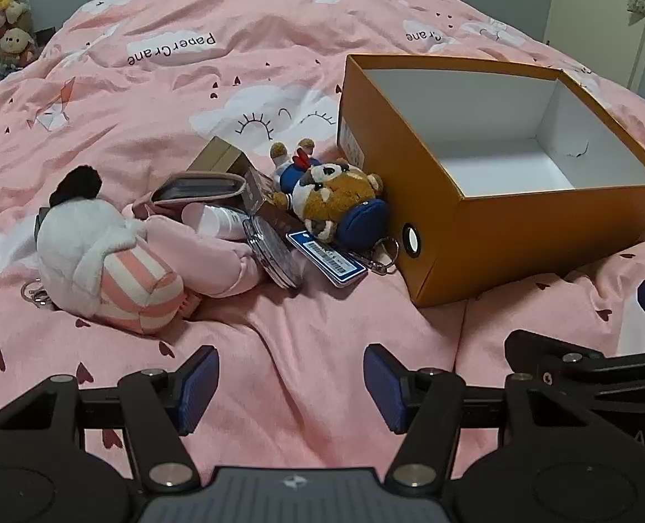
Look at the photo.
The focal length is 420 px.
Q: Verify: the surface at (336,171) has smaller depth from the camera than the surface at (123,224). (yes/no)
A: no
Q: Which is further into the scene, the surface at (155,244) or the surface at (145,21)?
A: the surface at (145,21)
Q: Which one is closer to the lens, the surface at (284,351) or the surface at (179,103), in this image?
A: the surface at (284,351)
Q: Find the distance between the surface at (170,26) and the camera.
A: about 0.696 meters
Q: How much distance lies between the surface at (179,103) and the surface at (170,26), point to point?
A: about 0.311 meters
Q: distance from the surface at (145,21) to the surface at (123,224)?
A: about 0.668 meters
